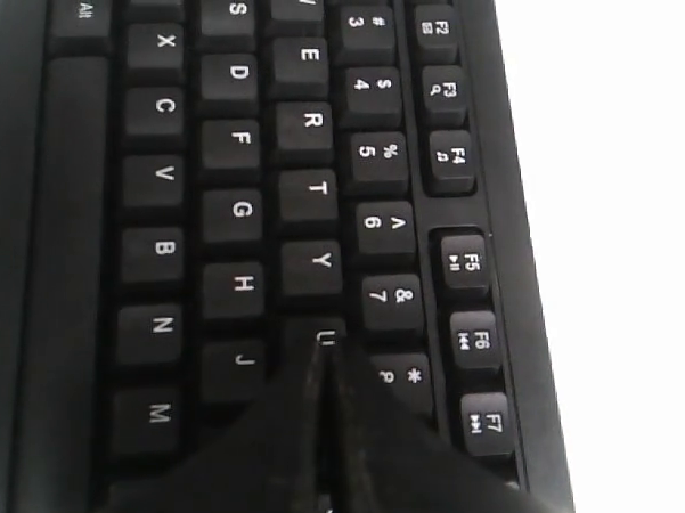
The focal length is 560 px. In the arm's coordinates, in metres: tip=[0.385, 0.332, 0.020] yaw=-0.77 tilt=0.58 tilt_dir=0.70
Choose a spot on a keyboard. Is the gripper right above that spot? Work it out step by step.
Keyboard: pixel (210, 181)
Where the gripper would land: (323, 406)
Gap right in the picture: about -0.029 m
Gap up in the picture: about 0.054 m
Picture right, in the arm's axes = (cos(yaw), sin(yaw)) = (cos(-0.77), sin(-0.77)) = (0.718, -0.696)
Picture up, in the arm's axes = (-sin(yaw), cos(yaw)) = (0.696, 0.718)
Move = gap right * picture right + gap up * picture up = -0.029 * (0.718, -0.696) + 0.054 * (0.696, 0.718) = (0.017, 0.059) m
Goal = tip + move = (0.385, 0.332) + (0.017, 0.059) = (0.402, 0.391) m
Distance to move = sqrt(0.017^2 + 0.059^2) = 0.061 m
Lined up (within 0.02 m)? 0.061 >= 0.02, so no
